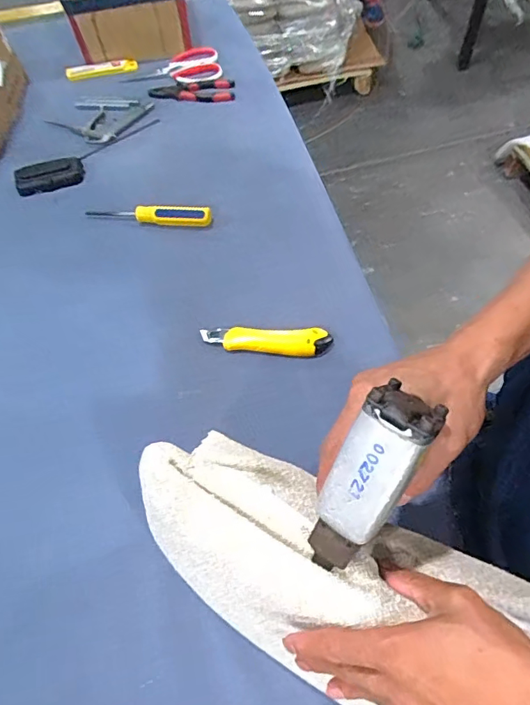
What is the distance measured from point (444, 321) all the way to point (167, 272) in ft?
3.39

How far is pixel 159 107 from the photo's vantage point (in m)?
0.87

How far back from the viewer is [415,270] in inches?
61.63

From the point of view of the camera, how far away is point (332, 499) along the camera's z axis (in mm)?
289

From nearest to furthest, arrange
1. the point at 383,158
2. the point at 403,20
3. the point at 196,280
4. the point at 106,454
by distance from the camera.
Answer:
the point at 106,454, the point at 196,280, the point at 383,158, the point at 403,20

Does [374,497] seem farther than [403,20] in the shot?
No

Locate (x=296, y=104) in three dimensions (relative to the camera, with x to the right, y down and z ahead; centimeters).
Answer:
(12.4, -98.6, 190.8)

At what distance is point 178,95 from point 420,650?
92.6 cm

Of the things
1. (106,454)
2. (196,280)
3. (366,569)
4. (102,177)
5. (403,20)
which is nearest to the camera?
(366,569)

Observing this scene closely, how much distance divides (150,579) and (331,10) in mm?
1904

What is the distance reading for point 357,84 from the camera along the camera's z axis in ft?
6.42

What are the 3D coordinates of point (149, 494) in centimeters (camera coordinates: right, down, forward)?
(-9.3, 11.5, 38.6)

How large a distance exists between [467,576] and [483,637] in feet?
0.22

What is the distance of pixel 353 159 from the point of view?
6.077 feet

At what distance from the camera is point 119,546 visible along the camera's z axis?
1.700 ft

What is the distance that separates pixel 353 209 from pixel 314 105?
0.51 metres

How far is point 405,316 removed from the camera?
4.866ft

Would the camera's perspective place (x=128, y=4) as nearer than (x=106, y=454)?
No

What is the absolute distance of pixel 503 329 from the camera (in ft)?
1.04

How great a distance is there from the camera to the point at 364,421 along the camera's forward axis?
0.897 feet

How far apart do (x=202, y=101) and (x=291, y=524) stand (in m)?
0.81

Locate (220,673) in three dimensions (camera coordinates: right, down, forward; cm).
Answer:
(-4.3, 30.7, 45.7)
